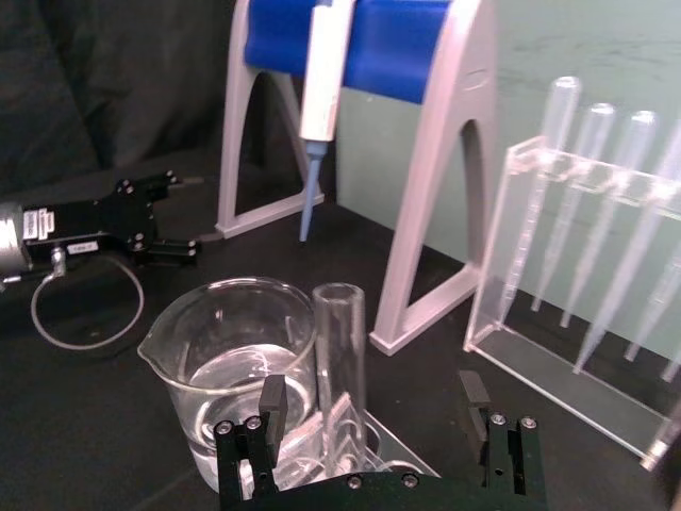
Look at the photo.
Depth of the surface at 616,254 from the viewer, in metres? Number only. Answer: 0.650
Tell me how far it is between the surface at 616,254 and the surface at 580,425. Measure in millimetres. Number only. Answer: 437
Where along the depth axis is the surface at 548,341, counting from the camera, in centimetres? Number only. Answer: 38.8
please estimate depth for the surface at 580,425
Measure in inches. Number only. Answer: 12.4
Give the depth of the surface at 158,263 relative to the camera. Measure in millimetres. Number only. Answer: 359
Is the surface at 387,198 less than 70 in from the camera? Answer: Yep
